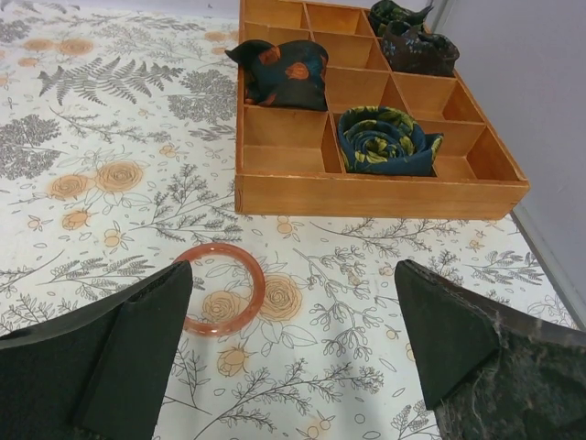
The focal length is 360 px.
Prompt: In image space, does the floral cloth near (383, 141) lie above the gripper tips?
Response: Yes.

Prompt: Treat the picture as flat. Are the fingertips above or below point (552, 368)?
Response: The fingertips appear above point (552, 368) in the picture.

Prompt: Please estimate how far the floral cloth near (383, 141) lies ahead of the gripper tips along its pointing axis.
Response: Around 19.4 centimeters forward.

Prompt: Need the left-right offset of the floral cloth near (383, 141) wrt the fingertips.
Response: From here, 8.1 centimeters to the right.

